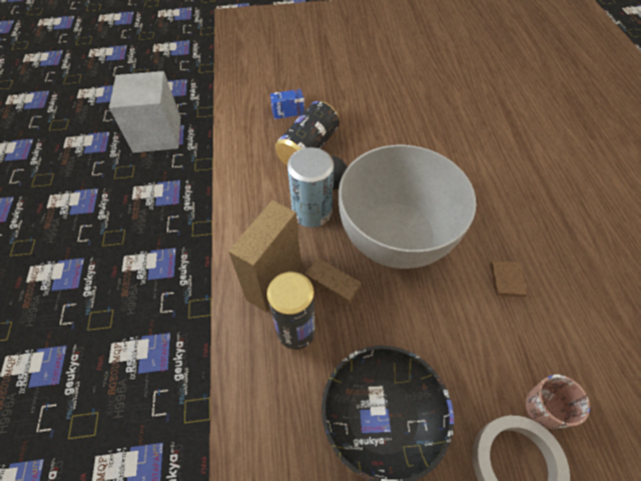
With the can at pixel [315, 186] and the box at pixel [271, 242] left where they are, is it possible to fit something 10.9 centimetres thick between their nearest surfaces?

nope

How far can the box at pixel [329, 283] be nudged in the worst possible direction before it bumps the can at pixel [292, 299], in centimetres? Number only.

4.8

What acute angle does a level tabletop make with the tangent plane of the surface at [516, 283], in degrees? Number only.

0

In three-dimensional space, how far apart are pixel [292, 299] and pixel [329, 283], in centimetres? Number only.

14.3

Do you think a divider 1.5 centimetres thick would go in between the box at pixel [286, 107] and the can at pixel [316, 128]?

yep

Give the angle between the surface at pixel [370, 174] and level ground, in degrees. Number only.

75

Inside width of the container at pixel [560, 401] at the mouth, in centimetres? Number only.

5.2

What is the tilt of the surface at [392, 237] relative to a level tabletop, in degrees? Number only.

0

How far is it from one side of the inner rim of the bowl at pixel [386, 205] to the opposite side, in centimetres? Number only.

18.6

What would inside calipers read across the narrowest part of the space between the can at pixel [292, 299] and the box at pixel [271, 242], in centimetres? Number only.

2.6

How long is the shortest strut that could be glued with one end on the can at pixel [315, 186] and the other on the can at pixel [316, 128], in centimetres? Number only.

5.0

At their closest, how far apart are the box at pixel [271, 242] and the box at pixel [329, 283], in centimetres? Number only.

1.9

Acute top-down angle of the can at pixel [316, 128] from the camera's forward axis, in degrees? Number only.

31

